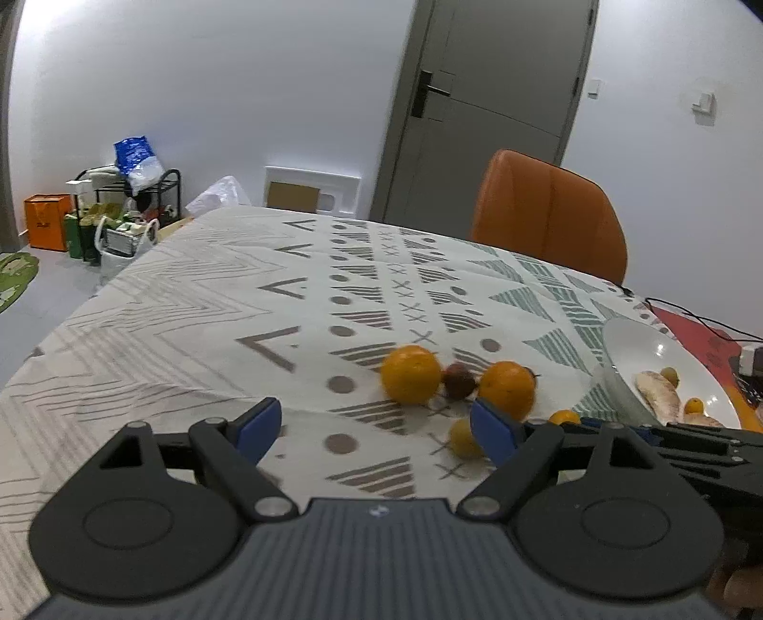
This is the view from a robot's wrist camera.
- How distant is the white plate @ (634, 347) from the small orange @ (411, 373) (centimeters)?
- 29.0 cm
- Give your best guess for how wide the small orange @ (411, 373) is. Report lengths in centimeters.
- 3.8 cm
- How far off is the small orange @ (411, 373) from whoever took this picture (centimeters)?
- 21.6 cm
